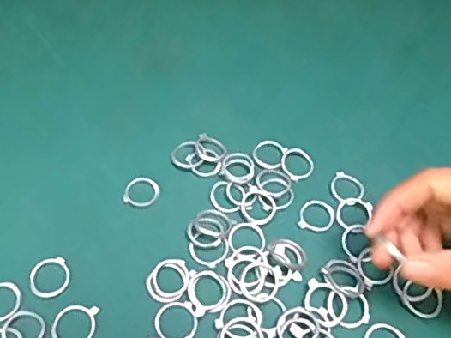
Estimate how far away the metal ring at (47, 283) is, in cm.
30.7
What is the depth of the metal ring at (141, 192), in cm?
34.2
